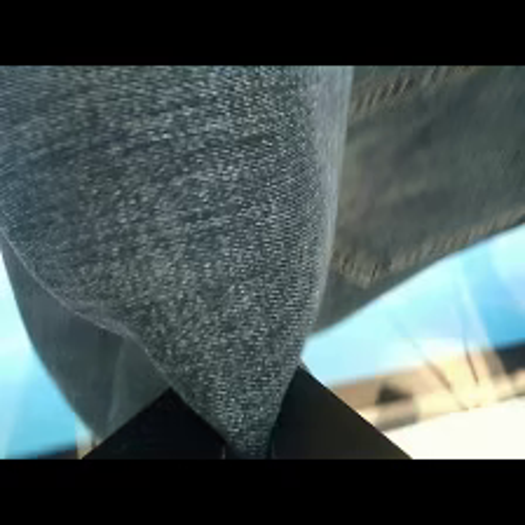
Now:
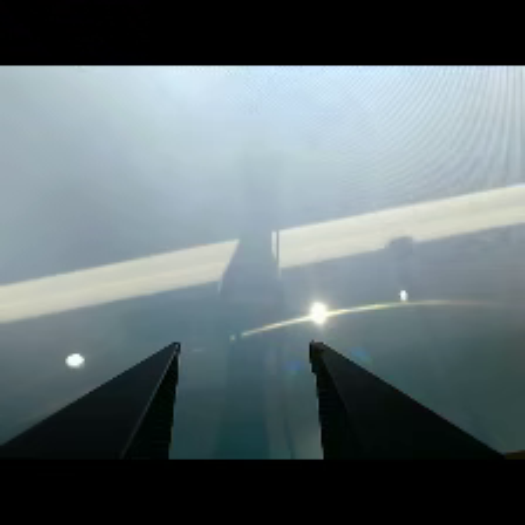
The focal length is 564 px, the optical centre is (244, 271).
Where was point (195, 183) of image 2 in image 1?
out of view
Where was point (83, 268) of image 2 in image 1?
out of view
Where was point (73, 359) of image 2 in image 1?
out of view
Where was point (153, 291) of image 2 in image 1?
out of view
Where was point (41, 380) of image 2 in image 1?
out of view
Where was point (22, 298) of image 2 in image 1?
out of view
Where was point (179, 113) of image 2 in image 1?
out of view
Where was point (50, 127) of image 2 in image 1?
out of view
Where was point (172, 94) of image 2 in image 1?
out of view
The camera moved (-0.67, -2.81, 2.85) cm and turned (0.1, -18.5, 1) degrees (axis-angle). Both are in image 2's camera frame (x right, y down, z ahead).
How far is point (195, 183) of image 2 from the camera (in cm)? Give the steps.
Match in image 1: out of view, so can't triangulate
Depth by eye ≈ 28.7 cm
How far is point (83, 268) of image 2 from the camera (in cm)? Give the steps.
Match in image 1: out of view, so can't triangulate
Depth by eye ≈ 31.5 cm
